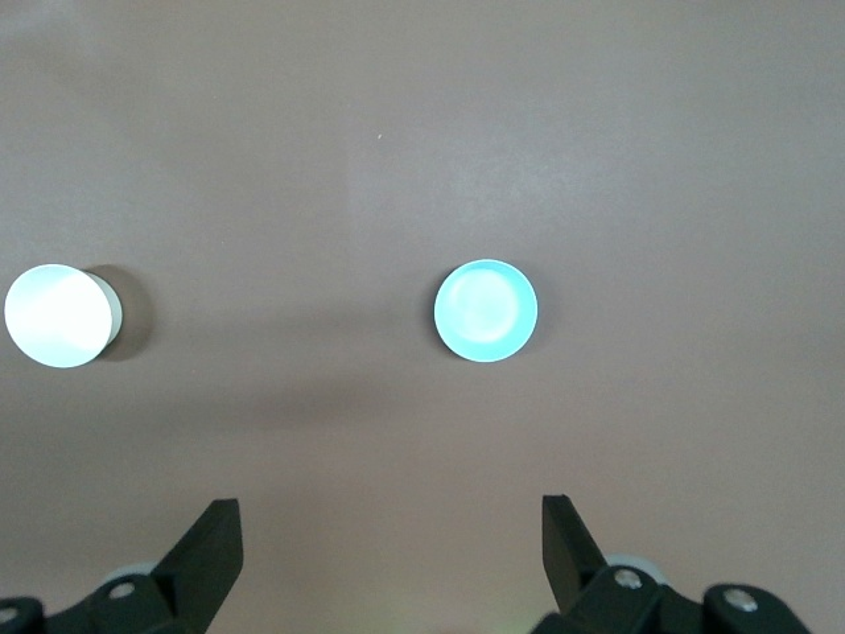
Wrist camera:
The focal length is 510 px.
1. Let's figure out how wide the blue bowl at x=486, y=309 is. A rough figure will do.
12 cm
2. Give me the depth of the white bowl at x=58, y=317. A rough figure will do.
60 cm
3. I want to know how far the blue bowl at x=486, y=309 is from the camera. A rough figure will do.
62 cm
